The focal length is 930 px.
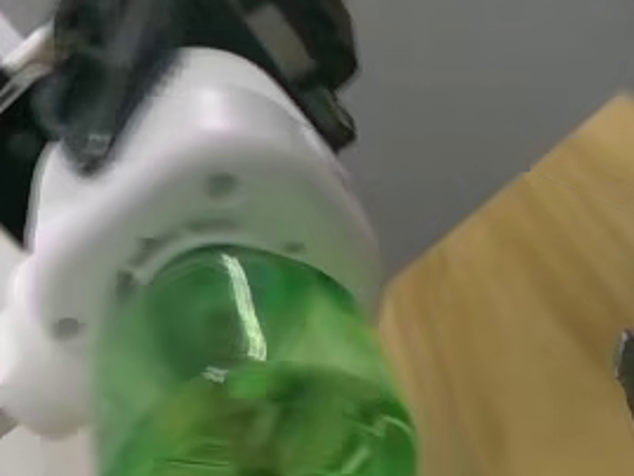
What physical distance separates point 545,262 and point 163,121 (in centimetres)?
41.4

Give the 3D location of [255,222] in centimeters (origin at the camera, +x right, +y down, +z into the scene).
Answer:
(-0.9, -0.2, 13.8)

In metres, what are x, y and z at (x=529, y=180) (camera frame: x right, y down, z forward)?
(0.134, -0.036, 0.609)

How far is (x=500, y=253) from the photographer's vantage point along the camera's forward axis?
1.864 feet

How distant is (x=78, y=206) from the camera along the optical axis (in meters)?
0.139

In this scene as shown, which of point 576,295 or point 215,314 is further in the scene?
point 576,295

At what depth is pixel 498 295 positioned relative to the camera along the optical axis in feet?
1.753

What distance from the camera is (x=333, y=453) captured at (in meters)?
0.120

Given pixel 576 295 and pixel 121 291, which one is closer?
pixel 121 291

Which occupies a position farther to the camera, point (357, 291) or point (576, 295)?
point (576, 295)

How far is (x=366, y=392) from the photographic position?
11.7cm

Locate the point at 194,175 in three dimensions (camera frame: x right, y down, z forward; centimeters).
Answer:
(-1.8, -0.9, 13.4)

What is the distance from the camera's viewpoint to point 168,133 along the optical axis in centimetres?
13.7

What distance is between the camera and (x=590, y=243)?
0.508m

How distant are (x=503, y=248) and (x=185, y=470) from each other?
472 mm

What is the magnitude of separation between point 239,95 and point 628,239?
1.253ft

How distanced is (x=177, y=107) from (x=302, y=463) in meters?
0.059

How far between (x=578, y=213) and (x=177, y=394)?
17.88 inches

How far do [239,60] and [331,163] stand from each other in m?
0.035

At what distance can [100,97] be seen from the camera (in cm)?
15.8

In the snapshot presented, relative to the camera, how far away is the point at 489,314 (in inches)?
20.84
